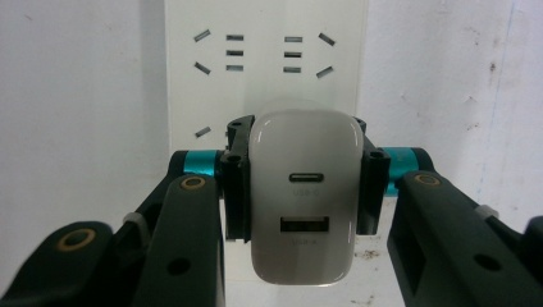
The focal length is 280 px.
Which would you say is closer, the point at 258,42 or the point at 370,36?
the point at 258,42

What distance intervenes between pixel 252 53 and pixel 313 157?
6.0 cm

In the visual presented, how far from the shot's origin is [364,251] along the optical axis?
16.7 cm

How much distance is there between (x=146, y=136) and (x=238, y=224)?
0.10 meters

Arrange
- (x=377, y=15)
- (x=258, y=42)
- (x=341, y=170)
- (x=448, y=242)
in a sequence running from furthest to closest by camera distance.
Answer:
(x=377, y=15), (x=258, y=42), (x=341, y=170), (x=448, y=242)

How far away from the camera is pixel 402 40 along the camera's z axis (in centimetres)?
14.5

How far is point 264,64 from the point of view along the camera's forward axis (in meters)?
0.12

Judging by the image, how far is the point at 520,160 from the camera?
0.15 meters

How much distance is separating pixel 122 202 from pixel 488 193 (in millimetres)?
214

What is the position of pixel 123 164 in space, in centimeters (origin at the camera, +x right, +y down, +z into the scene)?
(-8.6, 0.7, 16.1)

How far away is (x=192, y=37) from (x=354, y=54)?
0.07 meters

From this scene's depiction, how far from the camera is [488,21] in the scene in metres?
0.14

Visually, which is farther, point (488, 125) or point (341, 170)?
point (488, 125)

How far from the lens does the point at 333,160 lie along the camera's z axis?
86mm

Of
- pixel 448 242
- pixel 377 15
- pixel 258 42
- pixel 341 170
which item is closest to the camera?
pixel 448 242

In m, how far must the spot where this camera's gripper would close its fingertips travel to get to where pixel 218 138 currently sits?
0.04

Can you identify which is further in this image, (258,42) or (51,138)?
(51,138)

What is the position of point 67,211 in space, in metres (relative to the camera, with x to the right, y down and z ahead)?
(-0.124, 0.036, 0.168)

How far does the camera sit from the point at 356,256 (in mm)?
168

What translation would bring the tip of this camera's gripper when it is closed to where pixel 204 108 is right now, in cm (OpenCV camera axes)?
(-3.9, -2.7, 1.2)

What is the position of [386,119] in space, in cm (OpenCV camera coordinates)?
(6.3, -1.8, 15.2)

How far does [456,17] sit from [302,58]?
0.293 feet

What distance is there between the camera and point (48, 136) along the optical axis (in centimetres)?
15.9

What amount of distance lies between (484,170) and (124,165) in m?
0.21

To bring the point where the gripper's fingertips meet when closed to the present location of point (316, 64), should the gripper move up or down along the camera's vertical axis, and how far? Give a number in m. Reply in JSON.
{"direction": "up", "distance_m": 0.045}

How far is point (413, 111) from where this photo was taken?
0.496 feet

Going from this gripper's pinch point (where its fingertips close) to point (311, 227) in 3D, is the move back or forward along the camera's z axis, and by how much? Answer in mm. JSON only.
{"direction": "back", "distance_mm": 21}
